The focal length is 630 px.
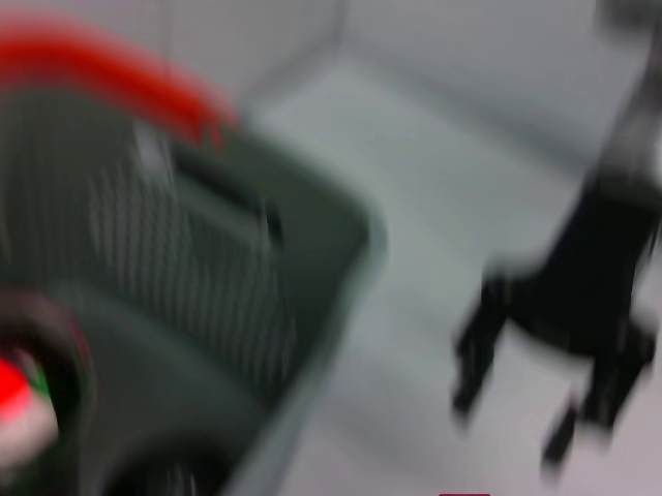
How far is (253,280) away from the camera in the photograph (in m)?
0.414

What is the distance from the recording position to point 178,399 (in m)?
0.481

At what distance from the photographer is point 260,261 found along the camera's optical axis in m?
0.406

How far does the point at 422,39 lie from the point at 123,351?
57.9 cm

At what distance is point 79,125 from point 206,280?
12.9 cm

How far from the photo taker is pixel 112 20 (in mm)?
475

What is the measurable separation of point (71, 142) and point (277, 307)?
0.171 meters

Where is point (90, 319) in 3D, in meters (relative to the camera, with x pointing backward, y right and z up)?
(-0.489, -0.180, -0.052)

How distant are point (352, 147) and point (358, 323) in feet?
1.091

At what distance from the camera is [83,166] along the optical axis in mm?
420

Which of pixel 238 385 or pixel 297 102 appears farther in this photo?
pixel 297 102

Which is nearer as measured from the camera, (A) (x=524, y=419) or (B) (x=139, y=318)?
(B) (x=139, y=318)

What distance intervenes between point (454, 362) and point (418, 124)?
421 millimetres

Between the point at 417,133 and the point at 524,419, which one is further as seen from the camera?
the point at 417,133

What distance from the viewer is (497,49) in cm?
79.9

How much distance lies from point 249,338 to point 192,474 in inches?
3.98

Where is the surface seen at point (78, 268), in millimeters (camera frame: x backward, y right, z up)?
(-473, -184, -12)

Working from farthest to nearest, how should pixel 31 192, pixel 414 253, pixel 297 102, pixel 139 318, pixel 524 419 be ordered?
pixel 297 102, pixel 414 253, pixel 524 419, pixel 139 318, pixel 31 192

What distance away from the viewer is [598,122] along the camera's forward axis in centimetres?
77.8

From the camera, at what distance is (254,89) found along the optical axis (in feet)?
2.351

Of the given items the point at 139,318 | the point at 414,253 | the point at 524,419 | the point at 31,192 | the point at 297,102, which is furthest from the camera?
the point at 297,102

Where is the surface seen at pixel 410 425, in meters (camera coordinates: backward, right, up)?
(-0.524, 0.071, -0.144)

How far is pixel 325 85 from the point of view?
896 millimetres
